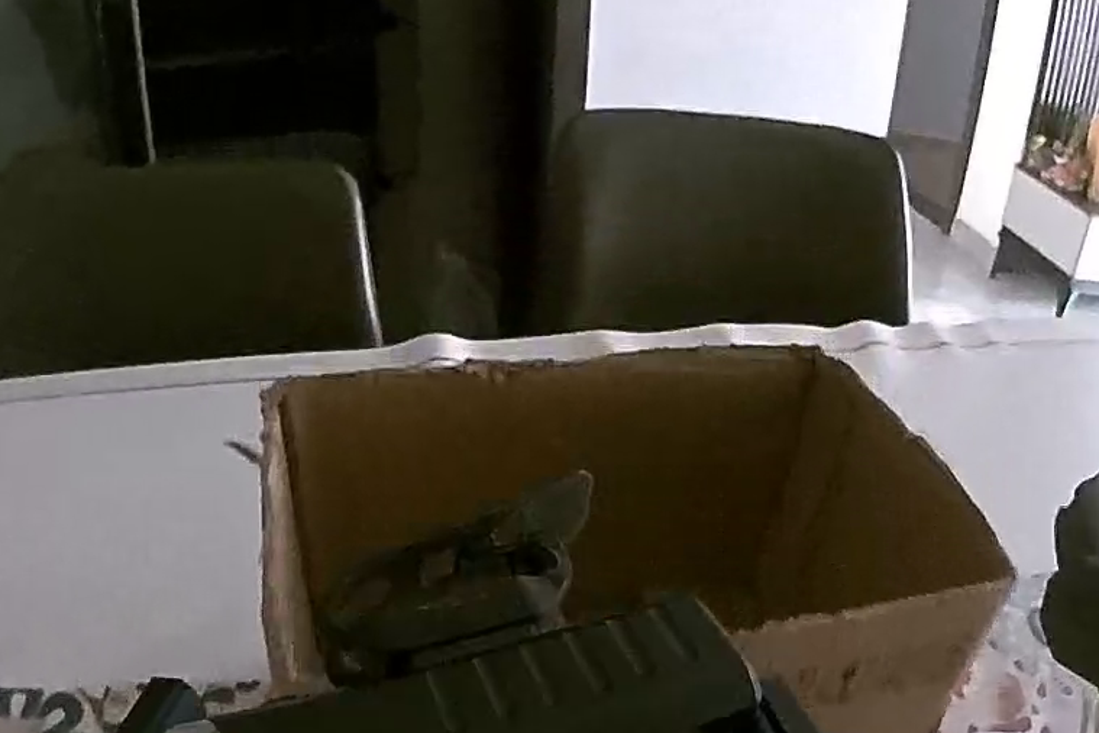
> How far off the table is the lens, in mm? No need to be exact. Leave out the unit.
322
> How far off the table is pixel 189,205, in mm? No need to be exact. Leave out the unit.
92
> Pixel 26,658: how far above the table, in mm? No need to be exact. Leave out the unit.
0
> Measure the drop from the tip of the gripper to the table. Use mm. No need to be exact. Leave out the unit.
215
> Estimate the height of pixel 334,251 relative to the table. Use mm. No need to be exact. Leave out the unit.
55
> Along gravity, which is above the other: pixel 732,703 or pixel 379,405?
pixel 732,703
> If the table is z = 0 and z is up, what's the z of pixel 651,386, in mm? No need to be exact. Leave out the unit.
141
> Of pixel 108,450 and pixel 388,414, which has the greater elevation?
pixel 388,414
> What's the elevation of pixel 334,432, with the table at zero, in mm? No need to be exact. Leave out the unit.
131
